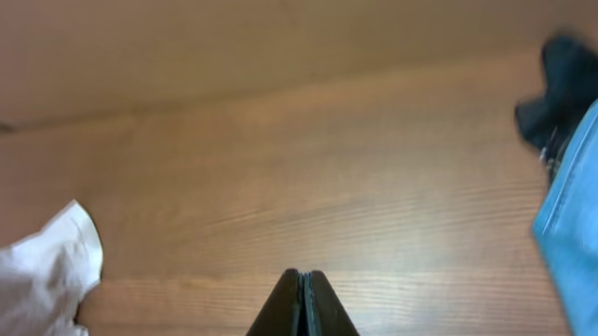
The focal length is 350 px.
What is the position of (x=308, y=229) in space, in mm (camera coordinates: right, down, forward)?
(15, 101, 584)

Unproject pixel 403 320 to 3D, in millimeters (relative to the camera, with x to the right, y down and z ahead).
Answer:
(146, 212, 492)

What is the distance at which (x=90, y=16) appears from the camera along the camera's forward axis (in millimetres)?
562

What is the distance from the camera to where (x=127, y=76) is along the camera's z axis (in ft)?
2.33

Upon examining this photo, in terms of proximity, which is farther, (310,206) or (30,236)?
(30,236)

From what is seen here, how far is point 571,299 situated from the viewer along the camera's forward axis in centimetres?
42.9

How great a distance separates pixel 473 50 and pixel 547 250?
360 mm

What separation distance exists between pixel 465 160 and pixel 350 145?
0.19 metres

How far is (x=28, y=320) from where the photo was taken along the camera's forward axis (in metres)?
0.65

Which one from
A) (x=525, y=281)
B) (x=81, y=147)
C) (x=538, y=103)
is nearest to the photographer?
(x=525, y=281)

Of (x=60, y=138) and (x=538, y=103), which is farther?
(x=60, y=138)

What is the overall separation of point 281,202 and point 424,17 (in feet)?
1.27

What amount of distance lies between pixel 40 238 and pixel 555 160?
3.030 feet

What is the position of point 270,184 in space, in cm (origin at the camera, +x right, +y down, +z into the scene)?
(-5.2, 3.0, 63.7)

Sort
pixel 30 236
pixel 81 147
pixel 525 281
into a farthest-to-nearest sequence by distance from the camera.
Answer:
pixel 81 147, pixel 30 236, pixel 525 281

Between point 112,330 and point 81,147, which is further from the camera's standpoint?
point 81,147

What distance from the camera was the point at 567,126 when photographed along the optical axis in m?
0.50

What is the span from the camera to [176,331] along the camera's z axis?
0.58 m

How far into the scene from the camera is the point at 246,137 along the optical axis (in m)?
0.69

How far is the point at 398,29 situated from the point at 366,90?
0.12 meters

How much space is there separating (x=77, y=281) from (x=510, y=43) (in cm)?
90.5

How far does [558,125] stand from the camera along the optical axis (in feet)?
1.66

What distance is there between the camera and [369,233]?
55.2 centimetres
